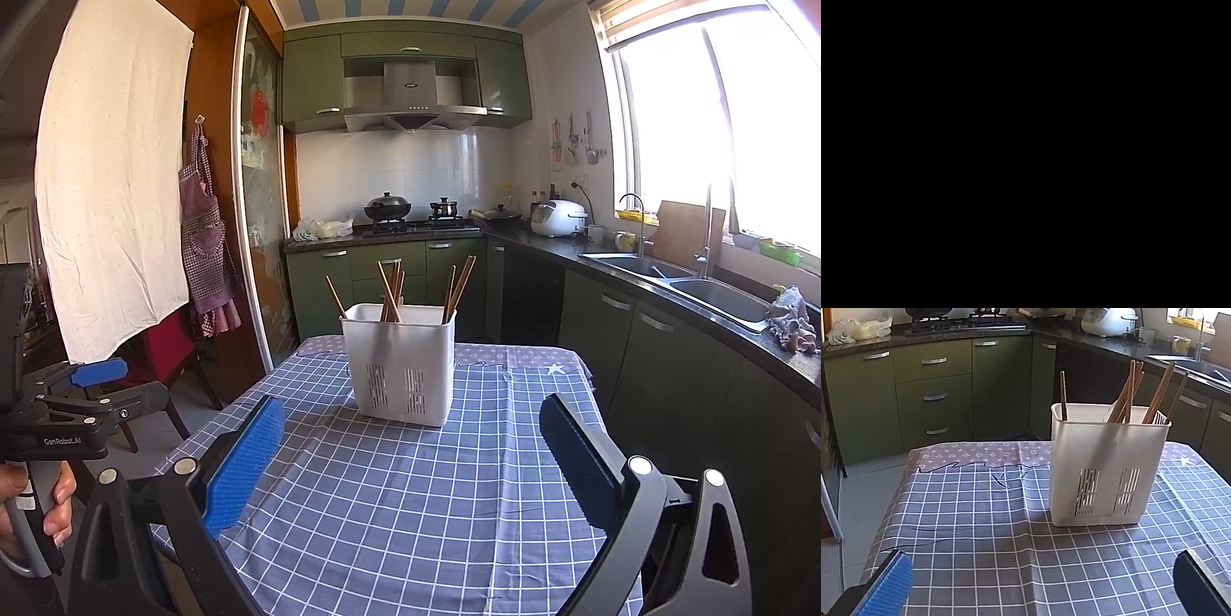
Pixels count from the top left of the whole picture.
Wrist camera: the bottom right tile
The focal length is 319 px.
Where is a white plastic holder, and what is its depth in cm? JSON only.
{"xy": [1108, 470], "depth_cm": 39.0}
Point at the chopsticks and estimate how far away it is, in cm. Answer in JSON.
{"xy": [1127, 393], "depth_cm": 33.8}
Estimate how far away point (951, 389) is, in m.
1.823
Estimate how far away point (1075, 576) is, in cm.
35.9
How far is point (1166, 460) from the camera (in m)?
0.620
